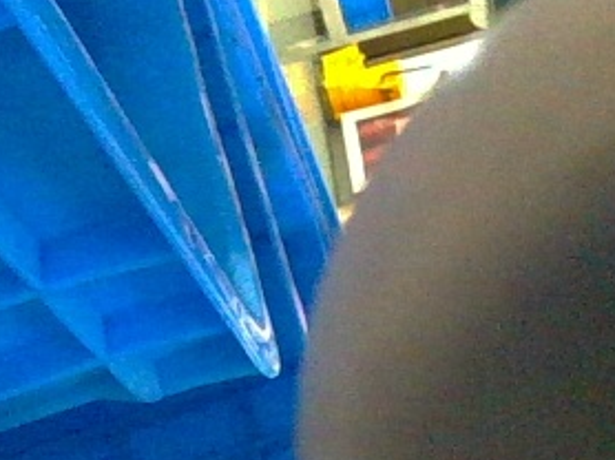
How far away does point (332, 432) sit from the point where this was shot? Give it in cm. Answer in a sentence. From the viewpoint of this photo, point (332, 432) is 6.8 cm away.
how far away is point (401, 217) from the camera in this shot
Give it in cm. Answer in a sentence. The distance from the camera to point (401, 217) comes out to 6.9 cm.
Hey, which is nearer the camera, point (12, 195) or point (525, 21)? Answer in a sentence. Comparing point (12, 195) with point (525, 21), the nearer to the camera is point (525, 21).
Tell me the distance from the camera to point (523, 60). Give it in cm. Answer in a sentence. The distance from the camera to point (523, 60) comes out to 6.9 cm.
